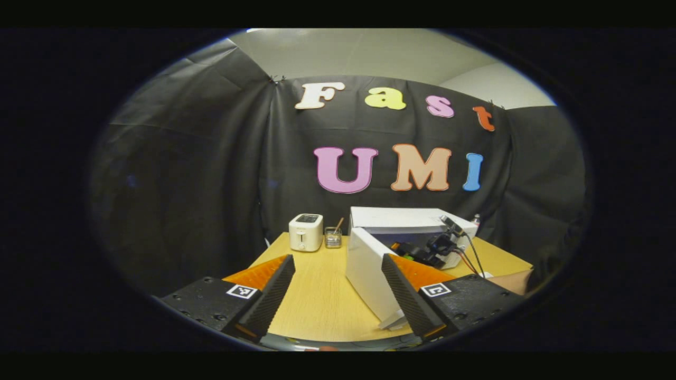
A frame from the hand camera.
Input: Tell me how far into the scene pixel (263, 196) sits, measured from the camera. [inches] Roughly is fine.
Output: 35 inches.
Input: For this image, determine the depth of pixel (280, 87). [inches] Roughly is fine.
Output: 31 inches.
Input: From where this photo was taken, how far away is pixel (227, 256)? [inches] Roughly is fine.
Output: 25 inches.
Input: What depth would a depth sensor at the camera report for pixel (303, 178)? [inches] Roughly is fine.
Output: 34 inches.
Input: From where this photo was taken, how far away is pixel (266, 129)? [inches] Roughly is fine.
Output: 33 inches.
